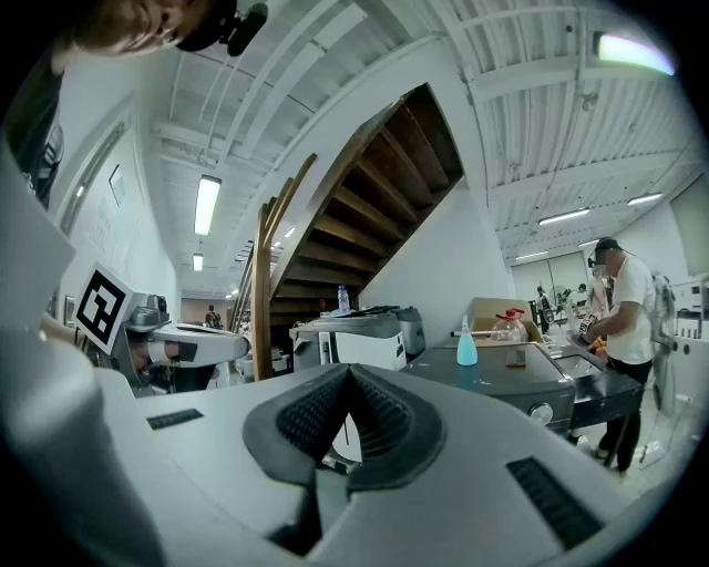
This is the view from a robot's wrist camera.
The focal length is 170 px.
Which is nearer in depth, the point at 423,328 or the point at 504,218?
point at 423,328
Let me know the depth of the point at 209,256. [meters] Digits only.
3.02
Give me the depth of the point at 327,194. [meters] Digits only.
1.09
How far is the point at 209,256 to the point at 256,151? [meters] Digits only.
2.99
